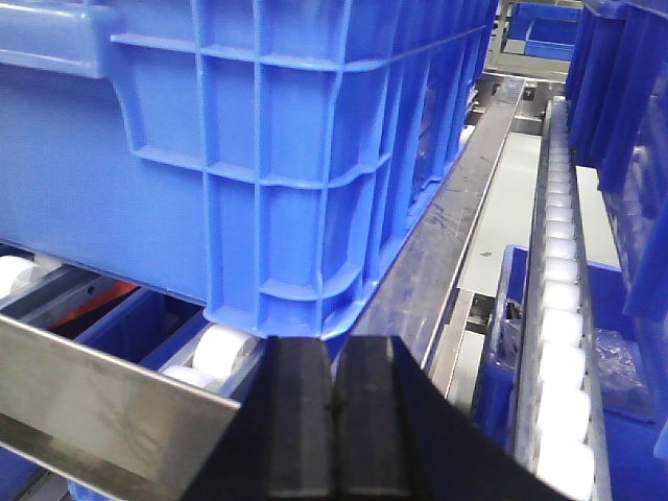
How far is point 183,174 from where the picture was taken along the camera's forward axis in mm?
248

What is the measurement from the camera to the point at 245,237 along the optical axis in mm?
244

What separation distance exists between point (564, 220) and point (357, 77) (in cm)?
32.0

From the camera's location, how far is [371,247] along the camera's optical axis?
0.970ft

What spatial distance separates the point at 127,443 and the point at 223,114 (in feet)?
0.493

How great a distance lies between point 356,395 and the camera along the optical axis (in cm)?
9.1

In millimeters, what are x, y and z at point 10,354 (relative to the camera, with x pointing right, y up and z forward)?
(-150, -56, 241)

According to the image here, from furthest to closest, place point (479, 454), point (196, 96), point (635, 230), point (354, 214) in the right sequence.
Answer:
point (635, 230) → point (354, 214) → point (196, 96) → point (479, 454)

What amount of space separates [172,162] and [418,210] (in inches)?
8.39

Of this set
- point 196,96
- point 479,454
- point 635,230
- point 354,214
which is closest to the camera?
point 479,454

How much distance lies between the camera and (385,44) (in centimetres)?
22.8

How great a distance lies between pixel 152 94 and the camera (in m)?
0.228

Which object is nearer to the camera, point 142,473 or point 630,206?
point 142,473

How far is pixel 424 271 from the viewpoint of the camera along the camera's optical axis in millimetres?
315

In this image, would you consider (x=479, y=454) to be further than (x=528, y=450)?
No

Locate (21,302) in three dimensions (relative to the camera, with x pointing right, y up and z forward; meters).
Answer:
(-0.176, -0.039, 0.294)

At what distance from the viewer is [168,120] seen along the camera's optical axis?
0.762 ft

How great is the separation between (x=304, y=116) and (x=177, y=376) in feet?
0.452

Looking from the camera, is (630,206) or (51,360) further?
(630,206)

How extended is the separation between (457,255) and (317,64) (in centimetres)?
18.5

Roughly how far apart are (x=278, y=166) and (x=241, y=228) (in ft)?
0.127

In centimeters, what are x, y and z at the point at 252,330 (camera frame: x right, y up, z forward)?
(-4.0, -4.8, 25.4)

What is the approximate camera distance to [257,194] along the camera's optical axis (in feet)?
0.734
